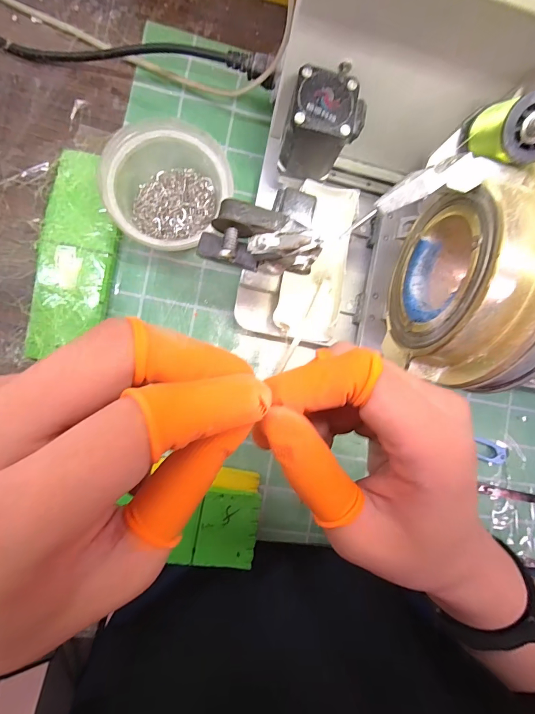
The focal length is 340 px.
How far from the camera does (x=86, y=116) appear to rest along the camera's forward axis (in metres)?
0.31

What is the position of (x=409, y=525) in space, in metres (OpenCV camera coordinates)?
(0.056, 0.066, 0.135)

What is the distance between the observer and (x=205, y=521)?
0.29m

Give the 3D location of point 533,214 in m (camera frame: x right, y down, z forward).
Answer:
(0.121, -0.065, 0.155)

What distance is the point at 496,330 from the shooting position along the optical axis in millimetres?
161

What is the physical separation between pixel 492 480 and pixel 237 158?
1.350 ft

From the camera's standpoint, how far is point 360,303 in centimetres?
30.8

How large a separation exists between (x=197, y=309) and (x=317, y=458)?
0.22m

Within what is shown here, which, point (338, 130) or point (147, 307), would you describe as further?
point (147, 307)

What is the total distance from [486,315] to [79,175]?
327 mm

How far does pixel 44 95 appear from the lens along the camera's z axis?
307mm

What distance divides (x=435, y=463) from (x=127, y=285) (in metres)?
0.28

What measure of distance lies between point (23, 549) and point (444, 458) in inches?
5.06

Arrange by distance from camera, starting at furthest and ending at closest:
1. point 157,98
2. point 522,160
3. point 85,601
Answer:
1. point 157,98
2. point 522,160
3. point 85,601

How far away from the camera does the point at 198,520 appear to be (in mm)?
289

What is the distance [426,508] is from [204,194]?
0.28m

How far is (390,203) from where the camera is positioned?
0.17 metres

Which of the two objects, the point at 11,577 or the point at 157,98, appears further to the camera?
the point at 157,98

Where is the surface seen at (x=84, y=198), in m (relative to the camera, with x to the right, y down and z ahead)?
(-0.158, -0.137, 0.295)

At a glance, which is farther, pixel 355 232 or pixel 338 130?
pixel 355 232

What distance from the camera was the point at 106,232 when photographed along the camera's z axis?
297 millimetres

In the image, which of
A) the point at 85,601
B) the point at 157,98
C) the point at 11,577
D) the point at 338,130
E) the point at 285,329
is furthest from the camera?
the point at 157,98

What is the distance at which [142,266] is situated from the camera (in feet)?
1.02
